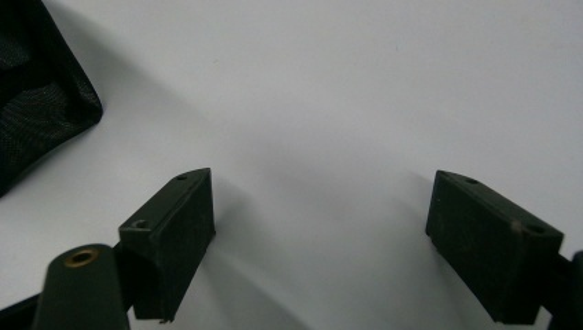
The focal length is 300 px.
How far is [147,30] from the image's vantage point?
16.1 centimetres

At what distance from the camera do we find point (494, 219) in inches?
2.73

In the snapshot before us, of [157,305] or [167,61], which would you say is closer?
[157,305]

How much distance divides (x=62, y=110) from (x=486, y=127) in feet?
0.627

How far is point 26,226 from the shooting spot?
121 mm

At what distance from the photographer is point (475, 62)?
0.146 m

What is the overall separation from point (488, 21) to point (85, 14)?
22.1 cm

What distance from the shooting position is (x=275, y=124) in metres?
0.136

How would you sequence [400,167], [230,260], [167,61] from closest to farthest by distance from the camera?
[230,260] → [400,167] → [167,61]

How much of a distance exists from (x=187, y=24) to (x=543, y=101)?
0.180 meters

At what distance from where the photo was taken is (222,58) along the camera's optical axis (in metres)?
0.152

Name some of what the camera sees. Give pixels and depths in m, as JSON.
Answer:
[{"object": "pouch", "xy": [39, 103], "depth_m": 0.133}]

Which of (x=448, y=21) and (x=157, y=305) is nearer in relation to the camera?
(x=157, y=305)

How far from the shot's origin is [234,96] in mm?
142

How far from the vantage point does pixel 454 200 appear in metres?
0.084

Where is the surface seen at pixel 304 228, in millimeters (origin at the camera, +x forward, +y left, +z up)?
(120, -5, -26)

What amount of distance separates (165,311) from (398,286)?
0.275 ft

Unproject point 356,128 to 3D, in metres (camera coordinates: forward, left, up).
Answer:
(0.135, -0.030, 0.016)
